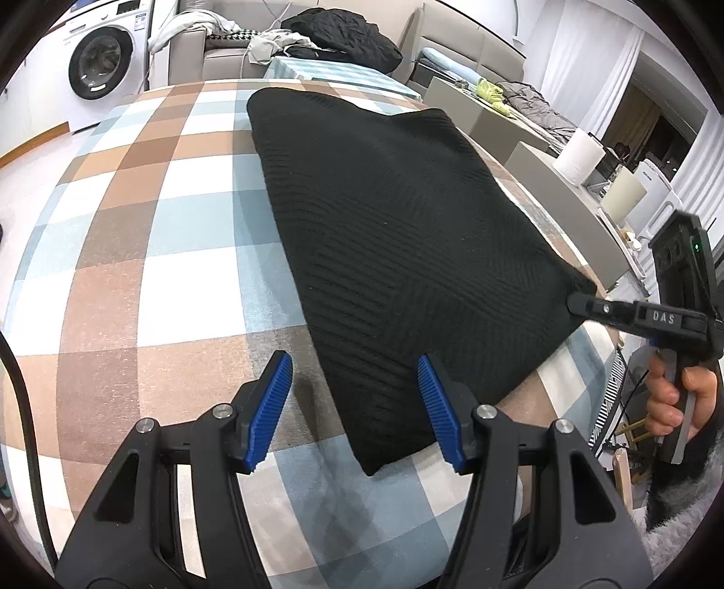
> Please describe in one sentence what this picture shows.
A black ribbed cloth item lies on a table with a checked surface while a hand at the right holds a black gripping tool to its edge, with a room containing furniture and an appliance in the background.
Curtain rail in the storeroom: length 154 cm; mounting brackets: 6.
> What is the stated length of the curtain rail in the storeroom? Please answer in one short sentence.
The curtain rail in the storeroom is 154 cm long.
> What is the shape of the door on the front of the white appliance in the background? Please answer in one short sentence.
The door is round.
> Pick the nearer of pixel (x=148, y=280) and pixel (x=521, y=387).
pixel (x=148, y=280)
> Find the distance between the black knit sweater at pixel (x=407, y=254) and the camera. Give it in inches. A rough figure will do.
~7 in
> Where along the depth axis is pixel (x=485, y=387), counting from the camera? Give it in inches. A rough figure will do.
~6 in
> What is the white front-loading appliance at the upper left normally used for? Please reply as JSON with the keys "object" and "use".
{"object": "washing machine", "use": "washing clothes and other fabrics"}
